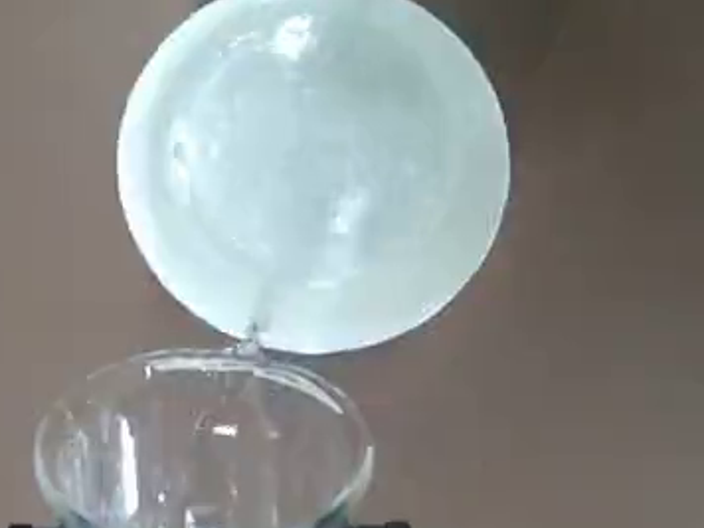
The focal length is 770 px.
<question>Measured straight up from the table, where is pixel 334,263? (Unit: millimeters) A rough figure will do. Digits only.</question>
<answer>23</answer>
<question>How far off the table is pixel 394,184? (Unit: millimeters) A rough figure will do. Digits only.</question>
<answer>22</answer>
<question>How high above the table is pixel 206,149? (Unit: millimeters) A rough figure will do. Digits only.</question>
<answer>22</answer>
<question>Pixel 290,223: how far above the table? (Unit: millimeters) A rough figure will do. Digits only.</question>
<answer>19</answer>
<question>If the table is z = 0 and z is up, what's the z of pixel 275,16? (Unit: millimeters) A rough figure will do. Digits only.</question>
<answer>39</answer>
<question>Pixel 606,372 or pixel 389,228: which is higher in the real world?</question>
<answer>pixel 389,228</answer>
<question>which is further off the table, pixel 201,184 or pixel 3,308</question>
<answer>pixel 201,184</answer>
